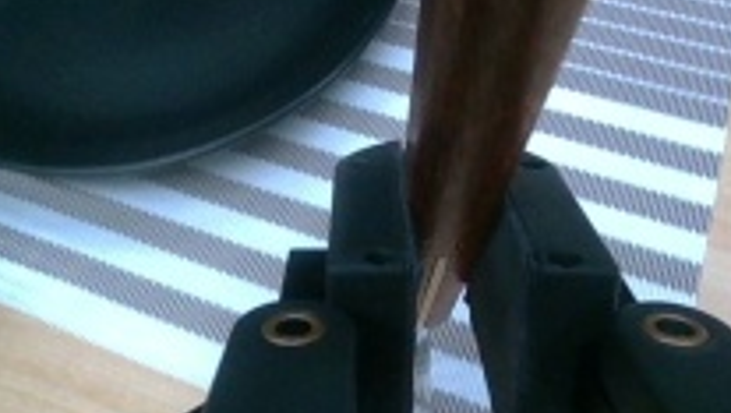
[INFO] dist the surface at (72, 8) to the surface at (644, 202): 239 millimetres
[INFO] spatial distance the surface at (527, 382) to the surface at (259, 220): 193 millimetres
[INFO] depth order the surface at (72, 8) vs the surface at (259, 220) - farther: the surface at (72, 8)
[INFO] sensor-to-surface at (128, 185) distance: 279 millimetres
